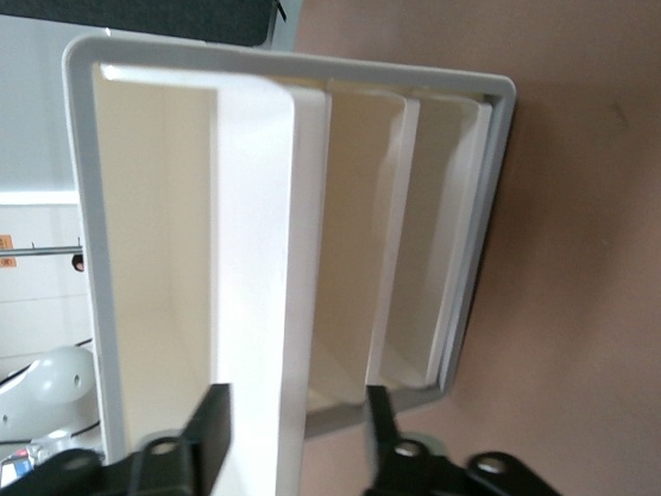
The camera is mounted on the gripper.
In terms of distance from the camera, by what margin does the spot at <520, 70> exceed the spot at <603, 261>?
~0.047 m
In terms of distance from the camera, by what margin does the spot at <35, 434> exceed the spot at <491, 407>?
~0.211 m
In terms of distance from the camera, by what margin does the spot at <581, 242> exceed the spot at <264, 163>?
~0.121 m
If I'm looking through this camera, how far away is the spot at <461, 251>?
~0.377 m
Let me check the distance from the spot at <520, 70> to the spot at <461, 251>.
~0.142 m
